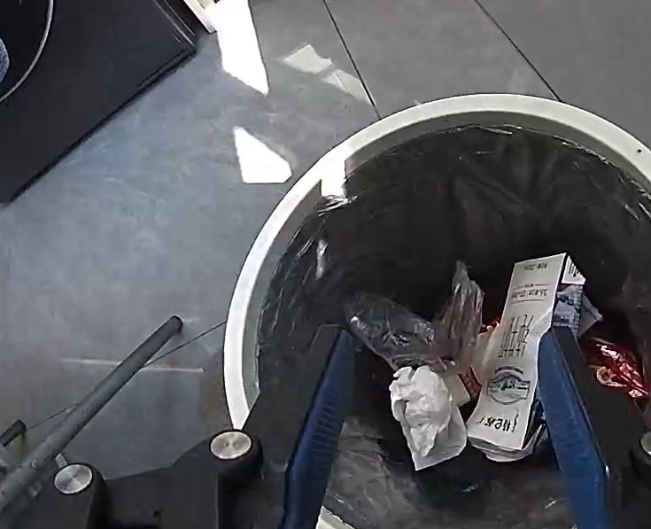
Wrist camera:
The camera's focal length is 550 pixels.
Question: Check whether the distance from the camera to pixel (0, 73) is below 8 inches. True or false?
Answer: false

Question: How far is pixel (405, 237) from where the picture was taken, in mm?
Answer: around 357 millimeters

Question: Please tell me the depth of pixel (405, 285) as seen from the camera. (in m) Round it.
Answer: around 0.38 meters

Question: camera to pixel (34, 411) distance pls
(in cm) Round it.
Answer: around 79 centimeters

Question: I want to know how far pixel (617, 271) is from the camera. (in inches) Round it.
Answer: around 12 inches

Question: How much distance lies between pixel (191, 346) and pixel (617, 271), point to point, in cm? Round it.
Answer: around 52 centimeters

